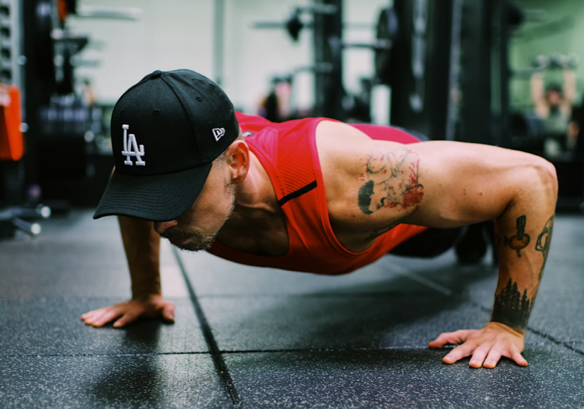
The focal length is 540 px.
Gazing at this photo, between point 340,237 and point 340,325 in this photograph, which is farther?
point 340,325

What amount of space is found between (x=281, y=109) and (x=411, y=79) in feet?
8.50

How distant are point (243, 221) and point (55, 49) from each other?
3014 millimetres

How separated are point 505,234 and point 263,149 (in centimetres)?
54

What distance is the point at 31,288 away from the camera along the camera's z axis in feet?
5.49

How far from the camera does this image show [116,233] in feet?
10.1

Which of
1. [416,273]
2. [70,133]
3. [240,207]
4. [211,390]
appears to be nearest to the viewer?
[211,390]

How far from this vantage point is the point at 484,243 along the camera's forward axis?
2217 millimetres

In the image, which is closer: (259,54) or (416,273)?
(416,273)

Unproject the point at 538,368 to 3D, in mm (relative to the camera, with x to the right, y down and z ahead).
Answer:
(481, 320, 1062)

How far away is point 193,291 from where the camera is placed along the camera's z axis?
5.58 feet

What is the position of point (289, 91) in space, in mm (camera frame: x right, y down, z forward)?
(-26, -1392, 6695)

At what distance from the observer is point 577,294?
173cm

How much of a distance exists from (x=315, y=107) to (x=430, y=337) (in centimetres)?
468

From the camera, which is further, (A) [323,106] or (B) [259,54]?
(B) [259,54]

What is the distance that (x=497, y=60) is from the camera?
383cm

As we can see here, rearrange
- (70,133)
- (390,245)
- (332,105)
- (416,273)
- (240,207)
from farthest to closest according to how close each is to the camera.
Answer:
(332,105), (70,133), (416,273), (390,245), (240,207)

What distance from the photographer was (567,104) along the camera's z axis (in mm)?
6047

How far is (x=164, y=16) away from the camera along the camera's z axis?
7375 millimetres

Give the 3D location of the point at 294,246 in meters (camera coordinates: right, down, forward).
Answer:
(0.01, 0.08, 1.10)

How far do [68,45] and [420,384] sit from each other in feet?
13.0

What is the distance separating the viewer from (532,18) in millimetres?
4438

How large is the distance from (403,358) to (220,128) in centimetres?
60
